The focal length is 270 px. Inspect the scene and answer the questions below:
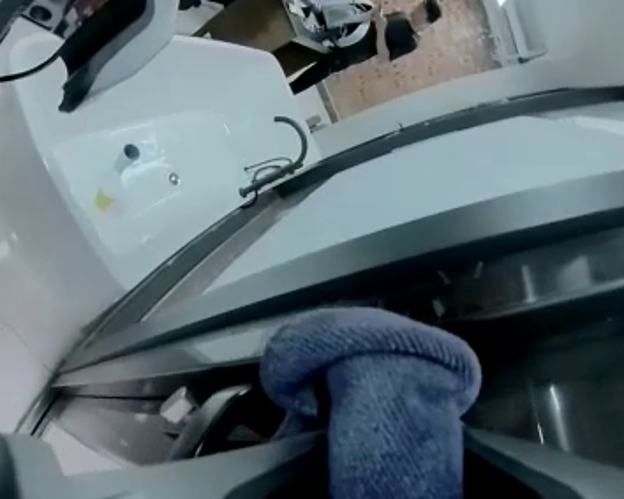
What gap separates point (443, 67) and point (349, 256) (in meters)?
3.876

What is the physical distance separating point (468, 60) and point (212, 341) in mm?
4025

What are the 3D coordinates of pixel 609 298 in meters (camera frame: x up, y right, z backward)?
(-0.017, 0.130, -0.069)

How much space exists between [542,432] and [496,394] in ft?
0.100

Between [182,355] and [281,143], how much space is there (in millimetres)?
1634

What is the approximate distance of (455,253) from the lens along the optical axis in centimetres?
13.9

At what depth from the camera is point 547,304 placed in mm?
84

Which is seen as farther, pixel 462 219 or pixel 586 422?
pixel 462 219

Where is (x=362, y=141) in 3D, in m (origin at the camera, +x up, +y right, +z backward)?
(0.992, 0.413, -2.403)

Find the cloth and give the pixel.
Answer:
[374,438]

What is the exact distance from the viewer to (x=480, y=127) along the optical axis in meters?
1.189

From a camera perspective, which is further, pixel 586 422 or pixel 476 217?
pixel 476 217

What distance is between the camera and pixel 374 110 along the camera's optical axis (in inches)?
90.61

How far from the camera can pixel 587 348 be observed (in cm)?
7.4

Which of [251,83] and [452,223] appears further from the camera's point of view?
[251,83]

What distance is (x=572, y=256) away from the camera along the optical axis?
3.70 inches

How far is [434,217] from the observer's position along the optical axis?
0.186 metres

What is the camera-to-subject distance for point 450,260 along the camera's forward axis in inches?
5.56
